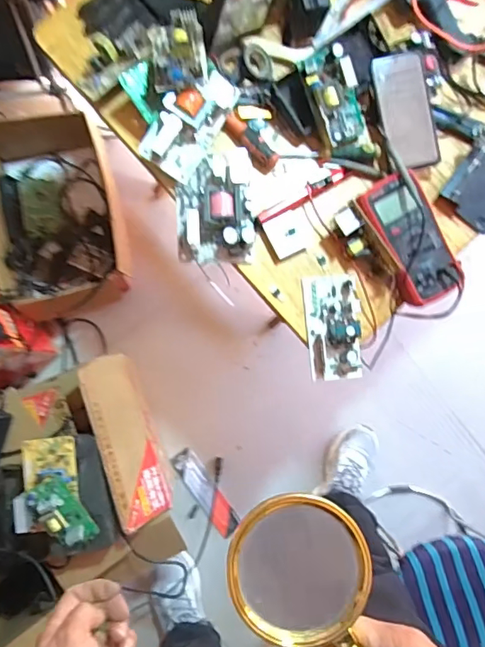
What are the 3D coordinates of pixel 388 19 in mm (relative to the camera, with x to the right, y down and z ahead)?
(220, -459, 765)

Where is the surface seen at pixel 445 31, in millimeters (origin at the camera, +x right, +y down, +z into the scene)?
(297, -427, 740)

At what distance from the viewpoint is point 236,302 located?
125.1cm

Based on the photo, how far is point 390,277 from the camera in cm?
71.4

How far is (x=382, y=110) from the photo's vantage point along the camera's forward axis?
2.386 ft

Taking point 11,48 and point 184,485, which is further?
point 184,485

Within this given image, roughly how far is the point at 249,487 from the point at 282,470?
3.58 inches

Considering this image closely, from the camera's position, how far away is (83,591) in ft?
1.61

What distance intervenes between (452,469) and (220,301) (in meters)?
0.72

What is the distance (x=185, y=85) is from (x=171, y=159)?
0.311 feet

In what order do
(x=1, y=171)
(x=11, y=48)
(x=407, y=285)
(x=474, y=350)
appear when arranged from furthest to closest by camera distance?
(x=474, y=350) → (x=1, y=171) → (x=11, y=48) → (x=407, y=285)

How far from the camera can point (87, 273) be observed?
3.775ft

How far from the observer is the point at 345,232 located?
0.69 meters

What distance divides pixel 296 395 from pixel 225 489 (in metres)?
0.28

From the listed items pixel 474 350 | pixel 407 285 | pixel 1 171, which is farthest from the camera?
pixel 474 350

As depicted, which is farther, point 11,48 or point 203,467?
point 203,467

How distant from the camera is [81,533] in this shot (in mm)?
820

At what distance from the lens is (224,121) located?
726mm

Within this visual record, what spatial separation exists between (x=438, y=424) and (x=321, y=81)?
2.972 feet

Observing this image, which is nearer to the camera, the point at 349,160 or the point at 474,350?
the point at 349,160

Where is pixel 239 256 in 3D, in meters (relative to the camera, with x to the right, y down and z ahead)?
(-0.005, -0.095, 0.716)

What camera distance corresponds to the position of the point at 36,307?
1.05 metres

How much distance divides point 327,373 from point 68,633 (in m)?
0.43
